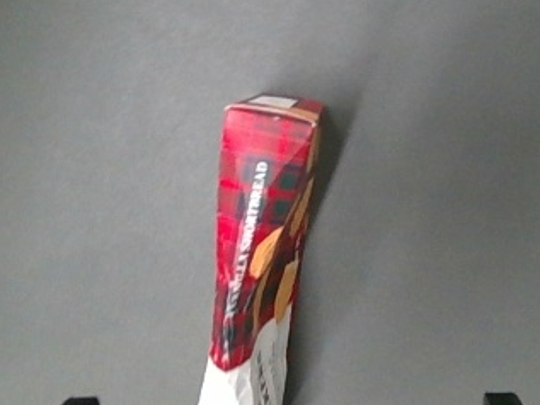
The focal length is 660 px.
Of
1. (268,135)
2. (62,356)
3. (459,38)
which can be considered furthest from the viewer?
(62,356)

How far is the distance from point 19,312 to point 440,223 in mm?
270

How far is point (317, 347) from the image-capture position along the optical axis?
0.425 metres

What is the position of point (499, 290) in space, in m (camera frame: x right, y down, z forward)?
(0.146, 0.056, 0.408)

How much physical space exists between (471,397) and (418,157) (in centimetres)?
16.4

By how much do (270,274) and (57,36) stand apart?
0.190 metres

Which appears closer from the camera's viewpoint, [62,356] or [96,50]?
[96,50]

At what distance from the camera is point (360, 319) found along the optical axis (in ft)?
1.375

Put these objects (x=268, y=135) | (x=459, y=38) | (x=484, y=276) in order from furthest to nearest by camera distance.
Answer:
(x=484, y=276) > (x=459, y=38) > (x=268, y=135)

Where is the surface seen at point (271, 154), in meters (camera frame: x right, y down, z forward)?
(0.001, -0.022, 0.300)

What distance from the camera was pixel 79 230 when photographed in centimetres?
42.1

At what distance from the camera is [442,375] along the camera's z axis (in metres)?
0.423

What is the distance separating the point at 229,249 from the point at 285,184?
0.039 metres

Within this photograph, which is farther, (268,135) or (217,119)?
(217,119)

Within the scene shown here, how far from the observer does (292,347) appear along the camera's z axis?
426mm

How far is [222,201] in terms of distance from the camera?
0.999 feet

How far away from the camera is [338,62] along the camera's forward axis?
38.7 centimetres

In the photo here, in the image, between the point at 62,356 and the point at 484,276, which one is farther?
the point at 62,356

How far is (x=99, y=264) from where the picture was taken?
1.393 ft

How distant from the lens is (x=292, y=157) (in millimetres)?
301

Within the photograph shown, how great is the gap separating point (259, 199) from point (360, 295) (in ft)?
0.471

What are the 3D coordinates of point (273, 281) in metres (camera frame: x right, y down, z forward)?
(0.003, 0.043, 0.364)

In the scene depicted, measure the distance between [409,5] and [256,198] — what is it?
0.531ft
